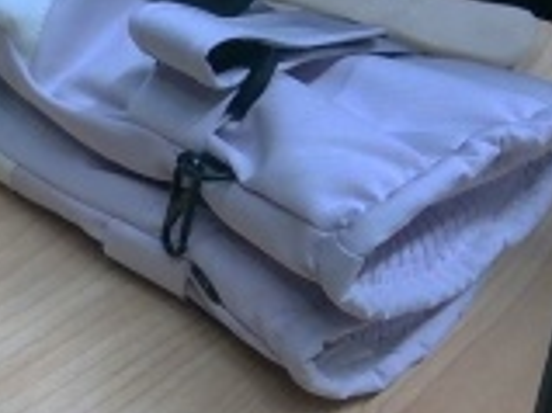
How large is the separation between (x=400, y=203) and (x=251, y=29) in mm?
57

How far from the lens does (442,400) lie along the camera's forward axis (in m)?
0.192

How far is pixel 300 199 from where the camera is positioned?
0.165 metres

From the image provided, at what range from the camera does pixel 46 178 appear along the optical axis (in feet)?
0.693

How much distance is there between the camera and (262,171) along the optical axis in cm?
17.3

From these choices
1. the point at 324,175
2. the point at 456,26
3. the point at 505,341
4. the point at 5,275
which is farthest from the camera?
the point at 456,26

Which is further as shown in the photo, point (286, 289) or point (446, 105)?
point (446, 105)

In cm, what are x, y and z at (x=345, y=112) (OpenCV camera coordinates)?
(1.5, -2.2, 19.2)

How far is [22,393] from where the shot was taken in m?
0.160

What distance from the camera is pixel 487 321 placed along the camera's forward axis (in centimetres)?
22.4

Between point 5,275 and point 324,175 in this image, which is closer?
point 324,175

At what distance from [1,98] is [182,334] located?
0.311 ft

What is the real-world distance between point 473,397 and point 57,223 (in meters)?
0.123

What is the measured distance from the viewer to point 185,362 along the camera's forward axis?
182 millimetres

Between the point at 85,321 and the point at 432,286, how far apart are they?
85mm

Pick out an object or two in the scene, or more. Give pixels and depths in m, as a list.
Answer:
- ski gloves (265, 161): 0.175 m

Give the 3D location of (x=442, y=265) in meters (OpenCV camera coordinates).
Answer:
(0.039, 0.015, 0.198)

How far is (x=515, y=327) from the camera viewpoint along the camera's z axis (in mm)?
225
